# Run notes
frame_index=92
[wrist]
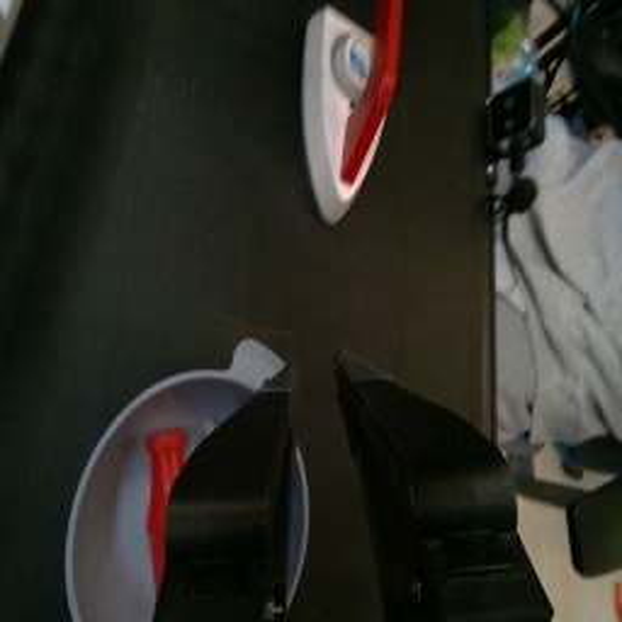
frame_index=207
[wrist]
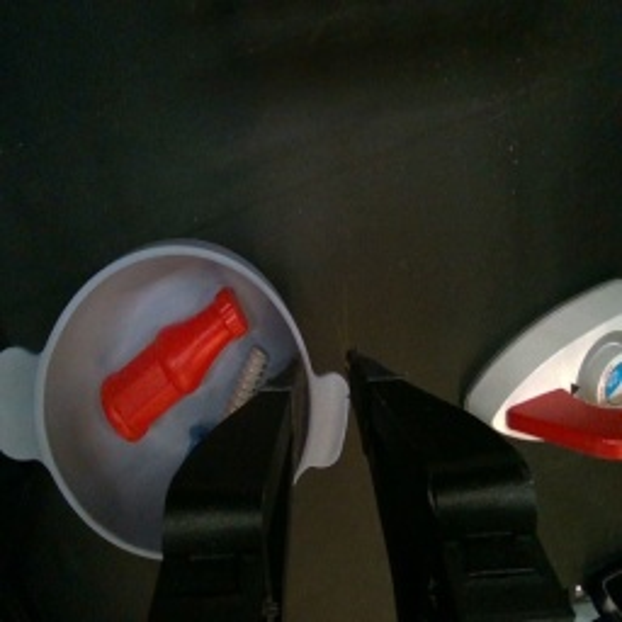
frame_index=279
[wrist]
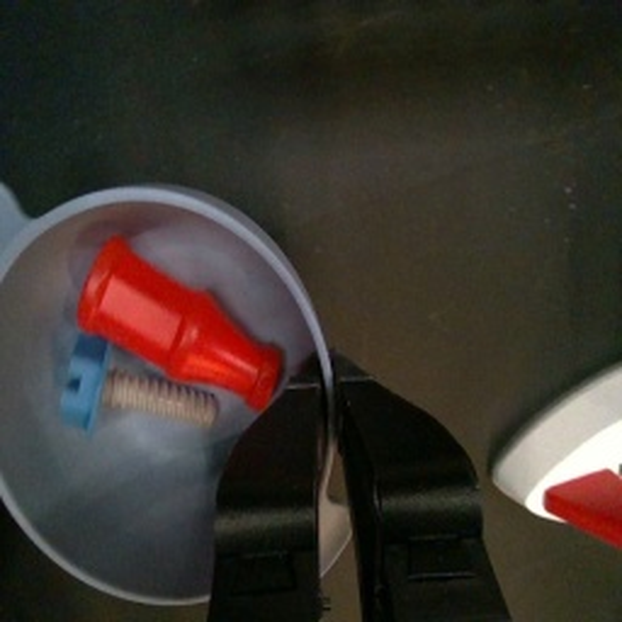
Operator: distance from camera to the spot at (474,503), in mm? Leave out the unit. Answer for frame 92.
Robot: 72
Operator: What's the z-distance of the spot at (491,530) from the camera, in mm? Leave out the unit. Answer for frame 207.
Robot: 72
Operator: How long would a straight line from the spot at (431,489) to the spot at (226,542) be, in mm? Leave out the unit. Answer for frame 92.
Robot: 39
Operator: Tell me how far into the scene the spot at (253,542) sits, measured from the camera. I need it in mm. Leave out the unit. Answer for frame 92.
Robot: 69
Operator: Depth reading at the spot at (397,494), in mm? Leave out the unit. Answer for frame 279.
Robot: 72
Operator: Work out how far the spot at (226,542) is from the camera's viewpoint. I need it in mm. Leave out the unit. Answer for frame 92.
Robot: 69
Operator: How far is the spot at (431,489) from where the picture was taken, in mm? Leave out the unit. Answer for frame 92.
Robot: 72
